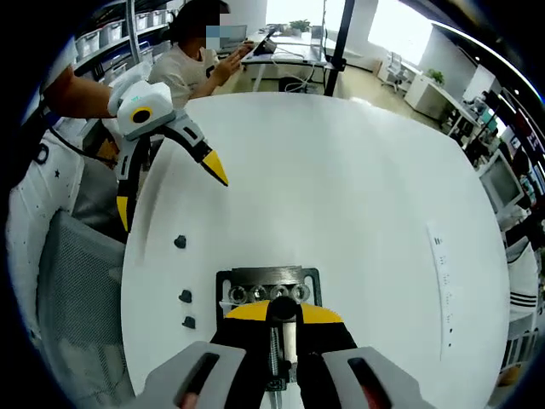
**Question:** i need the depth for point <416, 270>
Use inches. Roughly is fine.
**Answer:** 10

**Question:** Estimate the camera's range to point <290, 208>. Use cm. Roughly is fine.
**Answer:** 28

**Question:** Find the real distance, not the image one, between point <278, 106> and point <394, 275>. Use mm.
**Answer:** 469

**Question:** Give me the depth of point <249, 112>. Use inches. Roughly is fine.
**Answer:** 16

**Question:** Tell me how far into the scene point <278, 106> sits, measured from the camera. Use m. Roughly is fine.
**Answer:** 0.42

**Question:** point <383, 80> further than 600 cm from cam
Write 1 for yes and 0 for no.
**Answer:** 0

